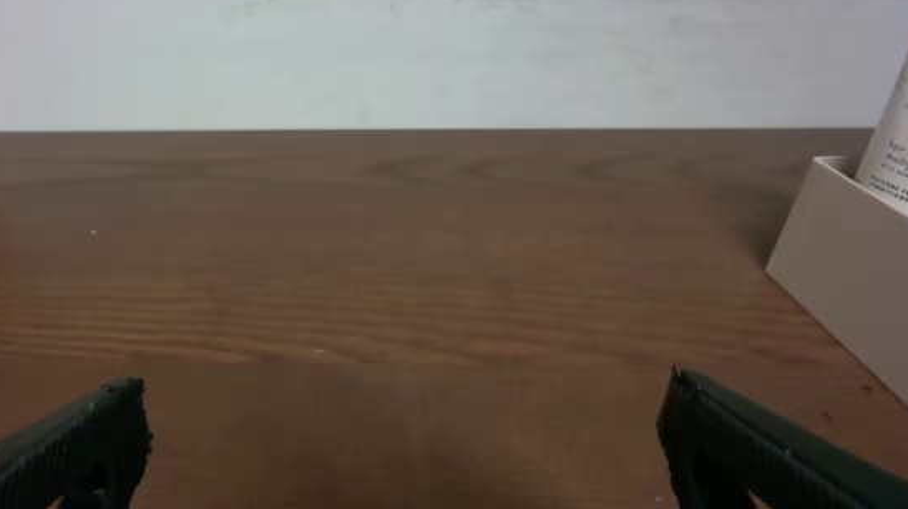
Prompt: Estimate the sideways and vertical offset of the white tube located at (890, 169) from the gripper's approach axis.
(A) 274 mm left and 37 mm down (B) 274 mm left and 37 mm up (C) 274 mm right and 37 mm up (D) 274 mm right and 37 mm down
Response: (D)

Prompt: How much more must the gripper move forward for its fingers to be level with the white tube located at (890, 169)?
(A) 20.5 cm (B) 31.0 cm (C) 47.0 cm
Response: (A)

